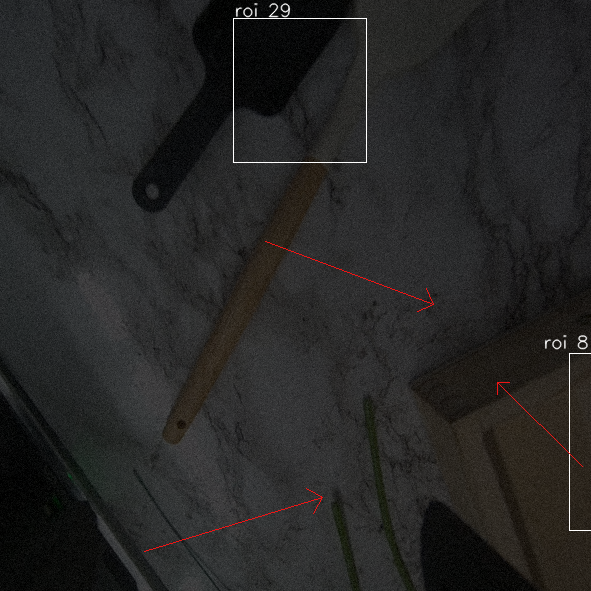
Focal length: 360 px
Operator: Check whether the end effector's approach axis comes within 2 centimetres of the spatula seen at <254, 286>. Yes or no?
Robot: yes
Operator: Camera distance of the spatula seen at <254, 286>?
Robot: roughly 20 centimetres
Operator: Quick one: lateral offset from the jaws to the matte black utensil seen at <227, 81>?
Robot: 1 centimetre to the left
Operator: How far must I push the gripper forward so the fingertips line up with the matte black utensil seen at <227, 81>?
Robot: roughly 14 centimetres
